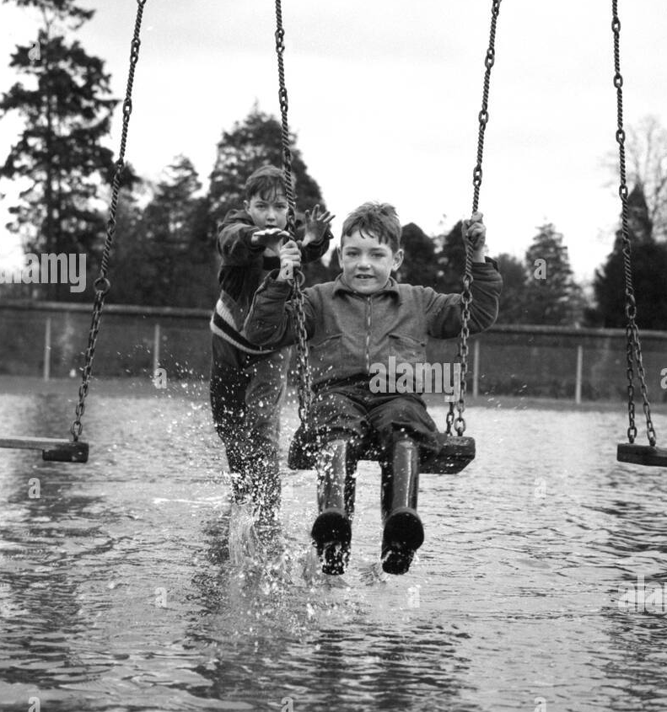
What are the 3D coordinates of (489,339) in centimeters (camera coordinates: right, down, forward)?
(447, -46, 4852)

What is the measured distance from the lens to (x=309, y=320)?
732 centimetres

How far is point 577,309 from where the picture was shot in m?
67.2

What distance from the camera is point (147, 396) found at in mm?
40813

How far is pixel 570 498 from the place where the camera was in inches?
564

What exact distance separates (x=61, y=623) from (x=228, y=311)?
104 inches

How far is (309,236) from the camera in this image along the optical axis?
26.4ft

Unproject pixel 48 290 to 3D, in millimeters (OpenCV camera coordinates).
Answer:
(-10132, -2329, 61121)

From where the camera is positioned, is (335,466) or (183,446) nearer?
(335,466)

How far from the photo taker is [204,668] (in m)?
6.18

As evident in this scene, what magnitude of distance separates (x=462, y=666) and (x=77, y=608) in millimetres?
2011

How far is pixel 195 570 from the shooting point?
8806 millimetres

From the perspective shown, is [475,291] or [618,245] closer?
[475,291]

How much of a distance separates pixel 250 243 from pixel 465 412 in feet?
89.9

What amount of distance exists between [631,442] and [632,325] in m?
0.91

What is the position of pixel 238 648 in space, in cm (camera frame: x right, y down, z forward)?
(-37, 114, 659)

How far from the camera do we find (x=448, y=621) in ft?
24.1

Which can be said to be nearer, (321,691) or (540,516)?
(321,691)

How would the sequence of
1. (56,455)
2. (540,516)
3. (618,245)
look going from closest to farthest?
(56,455), (540,516), (618,245)

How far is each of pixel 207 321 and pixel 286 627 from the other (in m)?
40.6

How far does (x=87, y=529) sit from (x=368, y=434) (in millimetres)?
4191

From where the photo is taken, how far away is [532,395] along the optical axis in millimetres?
48710

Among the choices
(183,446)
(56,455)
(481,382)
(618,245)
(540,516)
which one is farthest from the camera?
(618,245)
